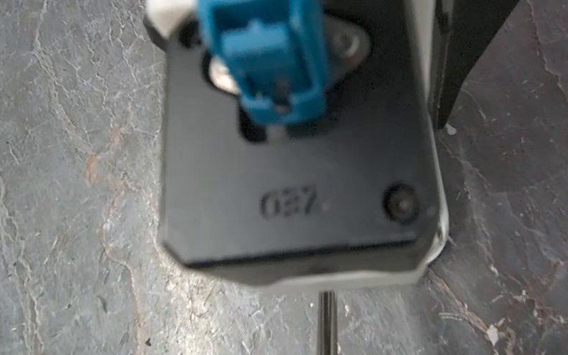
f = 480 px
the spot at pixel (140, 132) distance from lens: 8.8 inches
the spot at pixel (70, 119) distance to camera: 9.3 inches
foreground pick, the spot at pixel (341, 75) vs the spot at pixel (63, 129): the spot at pixel (341, 75)
